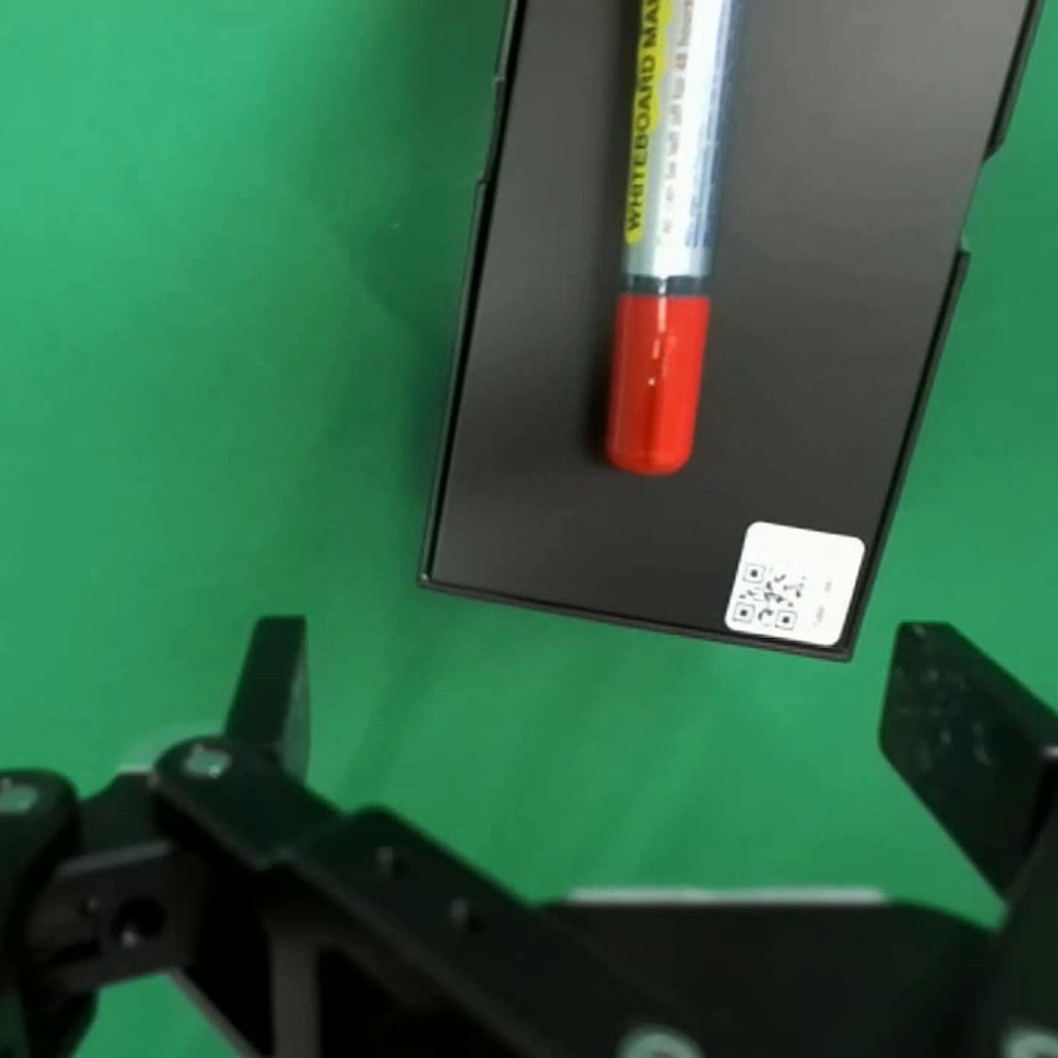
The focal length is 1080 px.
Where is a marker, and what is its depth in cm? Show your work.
Location: (669, 294)
Opposite edges: (625, 232), (713, 239)
Size in the image = √((713 − 625)² + (239 − 232)²) = 88 px
Real size ≈ 1.7 cm
Depth = focal length × real size ÷ size in the image = 1080 × 1.7 ÷ 88 = 20.9 cm
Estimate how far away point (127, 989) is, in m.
0.378
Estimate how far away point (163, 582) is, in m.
0.338
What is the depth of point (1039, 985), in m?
0.076
